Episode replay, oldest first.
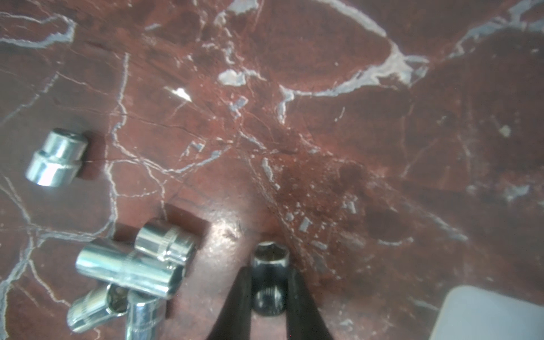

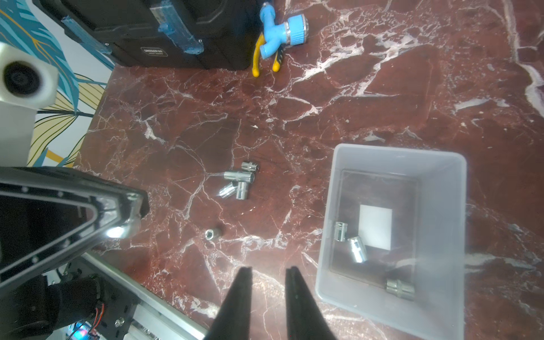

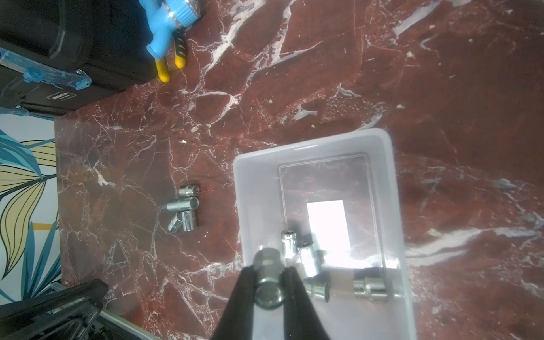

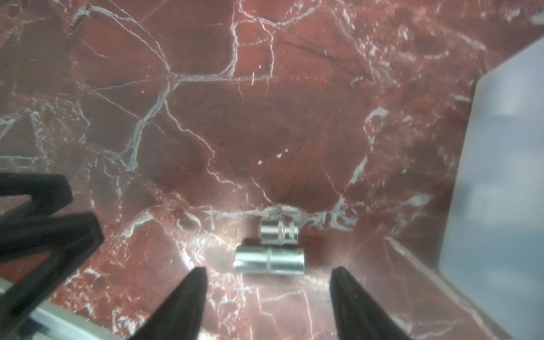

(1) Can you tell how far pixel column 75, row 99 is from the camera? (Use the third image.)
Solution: The depth of pixel column 75, row 99 is 35.9 cm.
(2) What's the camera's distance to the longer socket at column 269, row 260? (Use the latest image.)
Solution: The estimated depth of the longer socket at column 269, row 260 from the camera is 13.1 cm.
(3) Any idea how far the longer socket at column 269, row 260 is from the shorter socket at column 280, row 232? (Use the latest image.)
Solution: Between the longer socket at column 269, row 260 and the shorter socket at column 280, row 232, the distance is 1.9 cm.
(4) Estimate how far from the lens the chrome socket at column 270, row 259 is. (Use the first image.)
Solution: The estimated depth of the chrome socket at column 270, row 259 from the camera is 8.4 cm.
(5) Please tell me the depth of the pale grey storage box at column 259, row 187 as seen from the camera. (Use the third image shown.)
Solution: From the lens, the pale grey storage box at column 259, row 187 is about 17.8 cm away.
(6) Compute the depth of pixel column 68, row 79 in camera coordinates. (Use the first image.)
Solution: Pixel column 68, row 79 has a depth from the camera of 10.0 cm.
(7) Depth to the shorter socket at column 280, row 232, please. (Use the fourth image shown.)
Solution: Relative to the camera, the shorter socket at column 280, row 232 sits at a depth of 13.3 cm.
